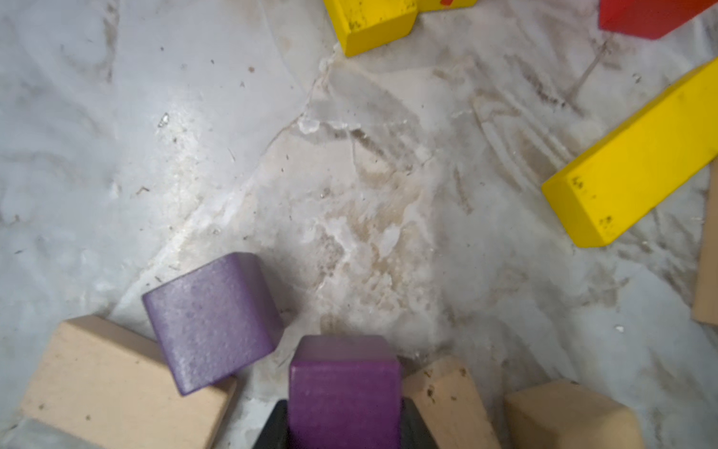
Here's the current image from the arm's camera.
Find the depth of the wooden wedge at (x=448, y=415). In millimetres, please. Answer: Approximately 113 mm
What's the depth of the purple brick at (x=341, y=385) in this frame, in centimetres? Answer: Approximately 8.4 cm
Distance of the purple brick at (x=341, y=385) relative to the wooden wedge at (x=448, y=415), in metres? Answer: Approximately 0.052 m
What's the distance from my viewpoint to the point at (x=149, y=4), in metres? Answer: Approximately 0.126 m
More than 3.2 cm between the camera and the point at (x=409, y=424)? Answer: Yes
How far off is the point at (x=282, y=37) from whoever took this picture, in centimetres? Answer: Approximately 13.2 cm
